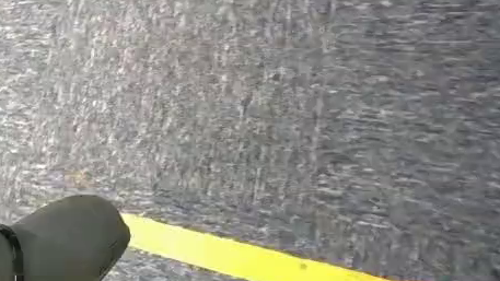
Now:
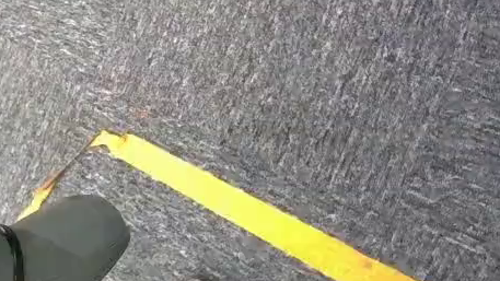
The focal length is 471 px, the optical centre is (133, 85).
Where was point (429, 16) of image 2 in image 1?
[297, 36]
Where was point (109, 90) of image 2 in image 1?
[44, 163]
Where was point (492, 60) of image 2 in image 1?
[352, 61]
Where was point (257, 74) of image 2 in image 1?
[171, 118]
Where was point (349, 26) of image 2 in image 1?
[237, 58]
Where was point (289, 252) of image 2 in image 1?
[234, 274]
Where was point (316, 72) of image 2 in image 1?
[220, 104]
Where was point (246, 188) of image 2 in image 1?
[184, 224]
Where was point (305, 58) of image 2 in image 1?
[208, 93]
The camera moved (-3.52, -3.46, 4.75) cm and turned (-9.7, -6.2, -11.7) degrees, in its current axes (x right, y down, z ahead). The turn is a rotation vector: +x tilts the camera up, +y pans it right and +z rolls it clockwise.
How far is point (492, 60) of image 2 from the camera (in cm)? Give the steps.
In image 1: (352, 61)
Lens distortion: too large to triangulate
Depth by eye ≈ 47.0 cm
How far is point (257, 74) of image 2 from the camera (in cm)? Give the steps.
In image 1: (171, 118)
Lens distortion: small
Without the rotation = (171, 118) rotated by (9.7, 6.2, 11.7) degrees = (223, 51)
Parallax in x = 223 − 257 = -34 px
Pixels from centre = 223 − 133 = 90 px
Depth = (focal length × move right − pixels from centre × move ahead) / parallax = (471 × (-3.52) − 90 × 4.75) / (-34) = (-1657.92 − 427.5) / (-34) = -2085.42 / (-34) = 61.3 cm
